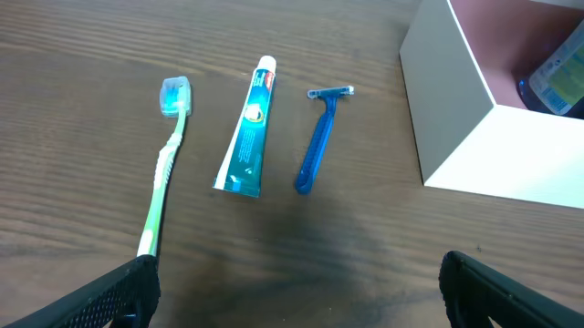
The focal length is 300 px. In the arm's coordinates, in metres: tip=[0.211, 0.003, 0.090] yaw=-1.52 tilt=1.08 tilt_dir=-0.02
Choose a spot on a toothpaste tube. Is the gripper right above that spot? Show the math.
Toothpaste tube: pixel (238, 178)
Spot straight below the gripper: (269, 318)
Offset right in the picture: about -0.028 m
Offset up in the picture: about 0.092 m
Picture right, in the arm's axes = (cos(yaw), sin(yaw)) = (cos(-1.52), sin(-1.52)) = (0.051, -0.999)
Picture up, in the arm's axes = (-sin(yaw), cos(yaw)) = (0.999, 0.051)
Move = offset right * picture right + offset up * picture up = -0.028 * (0.051, -0.999) + 0.092 * (0.999, 0.051) = (0.090, 0.033) m
New position = tip + move = (0.211, 0.003) + (0.090, 0.033) = (0.301, 0.036) m
Length of the move = sqrt(0.090^2 + 0.033^2) = 0.096 m
Lined up (within 0.02 m)? 0.096 >= 0.02, so no
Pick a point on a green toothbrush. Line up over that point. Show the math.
Green toothbrush: pixel (175, 91)
Spot straight below the gripper: (269, 318)
Offset right in the picture: about -0.091 m
Offset up in the picture: about 0.172 m
Picture right, in the arm's axes = (cos(yaw), sin(yaw)) = (cos(-1.52), sin(-1.52)) = (0.051, -0.999)
Picture up, in the arm's axes = (-sin(yaw), cos(yaw)) = (0.999, 0.051)
Move = offset right * picture right + offset up * picture up = -0.091 * (0.051, -0.999) + 0.172 * (0.999, 0.051) = (0.167, 0.100) m
New position = tip + move = (0.211, 0.003) + (0.167, 0.100) = (0.378, 0.103) m
Length of the move = sqrt(0.167^2 + 0.100^2) = 0.195 m
Lined up already (within 0.02 m)? 0.195 >= 0.02, so no
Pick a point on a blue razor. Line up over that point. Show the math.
Blue razor: pixel (329, 95)
Spot straight below the gripper: (269, 318)
Offset right in the picture: about 0.047 m
Offset up in the picture: about 0.194 m
Picture right, in the arm's axes = (cos(yaw), sin(yaw)) = (cos(-1.52), sin(-1.52)) = (0.051, -0.999)
Picture up, in the arm's axes = (-sin(yaw), cos(yaw)) = (0.999, 0.051)
Move = offset right * picture right + offset up * picture up = 0.047 * (0.051, -0.999) + 0.194 * (0.999, 0.051) = (0.196, -0.037) m
New position = tip + move = (0.211, 0.003) + (0.196, -0.037) = (0.407, -0.034) m
Length of the move = sqrt(0.196^2 + (-0.037)^2) = 0.199 m
Lined up already (within 0.02 m)? 0.199 >= 0.02, so no
